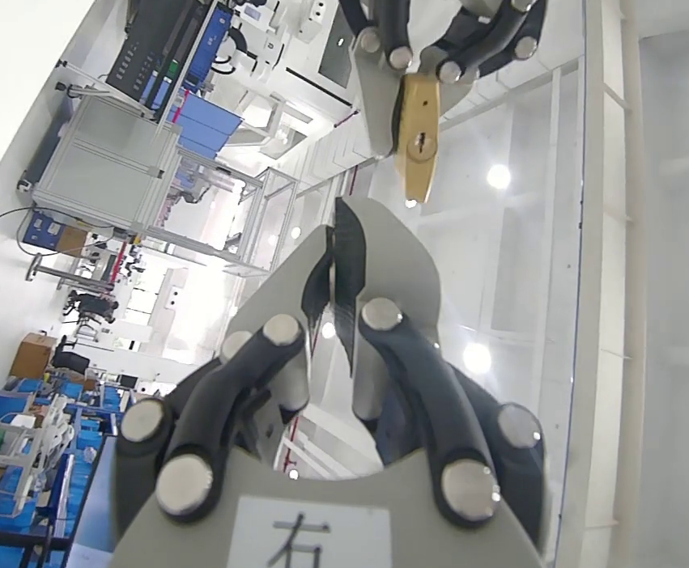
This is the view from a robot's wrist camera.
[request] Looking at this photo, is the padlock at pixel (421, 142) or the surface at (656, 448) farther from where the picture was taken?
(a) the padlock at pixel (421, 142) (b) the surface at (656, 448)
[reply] (b) the surface at (656, 448)
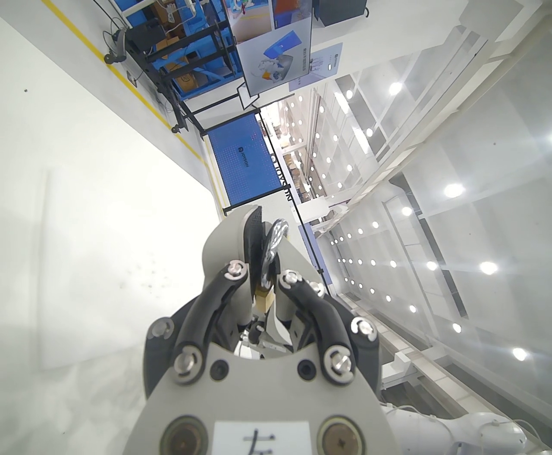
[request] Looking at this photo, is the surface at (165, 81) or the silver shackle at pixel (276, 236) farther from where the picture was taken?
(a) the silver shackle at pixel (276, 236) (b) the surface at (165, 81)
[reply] (b) the surface at (165, 81)
